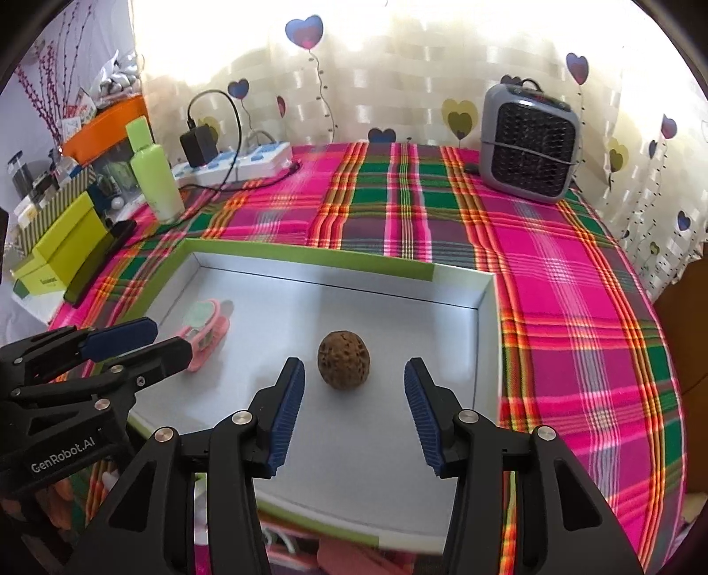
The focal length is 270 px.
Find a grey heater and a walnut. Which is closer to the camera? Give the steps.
Grey heater: pixel (529, 130), depth ~ 19.9 cm
Walnut: pixel (343, 354), depth ~ 13.4 cm
Compare the depths: 13.4 < 19.9
Closer: walnut
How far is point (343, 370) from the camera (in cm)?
13.3
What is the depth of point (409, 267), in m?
0.161
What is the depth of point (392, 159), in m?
0.342
